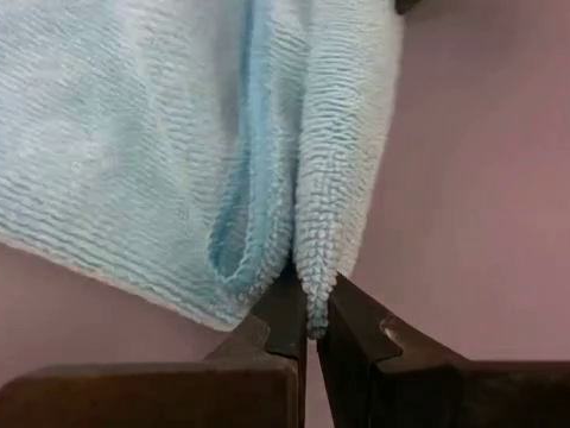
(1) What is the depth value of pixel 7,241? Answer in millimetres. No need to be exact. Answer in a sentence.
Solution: The camera is separated from pixel 7,241 by 98 mm.
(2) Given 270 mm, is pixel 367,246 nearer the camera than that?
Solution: yes
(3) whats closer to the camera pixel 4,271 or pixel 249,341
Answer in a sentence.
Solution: Pixel 4,271 and pixel 249,341 differ in depth, and the closer of them is pixel 249,341.
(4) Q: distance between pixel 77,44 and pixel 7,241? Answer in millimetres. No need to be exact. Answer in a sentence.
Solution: The straight-line distance between pixel 77,44 and pixel 7,241 is 60 mm.
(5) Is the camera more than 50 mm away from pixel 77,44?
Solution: yes
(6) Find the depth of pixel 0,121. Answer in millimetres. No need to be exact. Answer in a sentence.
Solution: The estimated depth of pixel 0,121 from the camera is 102 mm.
